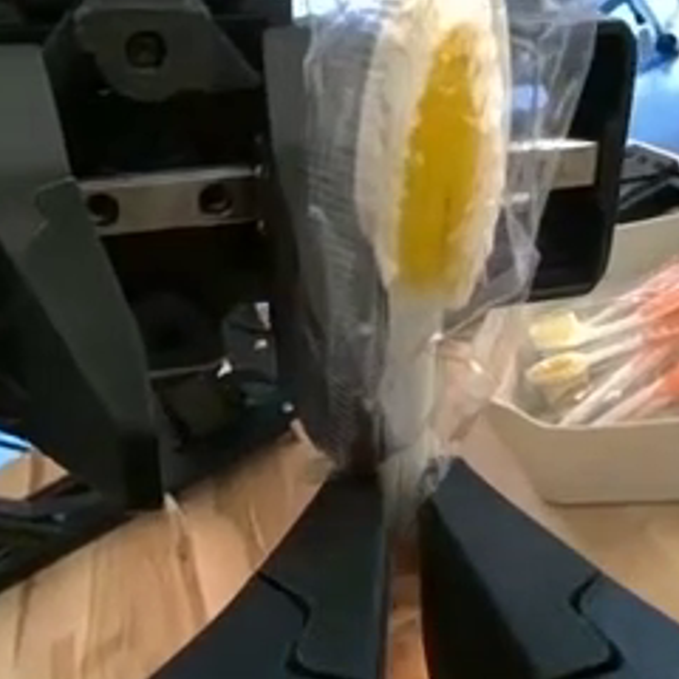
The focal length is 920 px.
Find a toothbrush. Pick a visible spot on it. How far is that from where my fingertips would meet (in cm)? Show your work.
Where the fingertips would meet: pixel (410, 489), depth ≈ 10.9 cm
Toothbrush: pixel (431, 162), depth ≈ 8.2 cm
Ahead = object depth - fingertip depth = 8.2 - 10.9 = -2.7 cm
Right of the fingertips ≈ -0.1 cm
Down from the fingertips ≈ -3.4 cm
Distance = √(ahead² + right² + down²) = √((-2.7)² + (-0.1)² + (-3.4)²) = 4.3 cm
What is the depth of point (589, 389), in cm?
47.3
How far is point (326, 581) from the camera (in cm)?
7.3
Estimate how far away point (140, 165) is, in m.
0.165
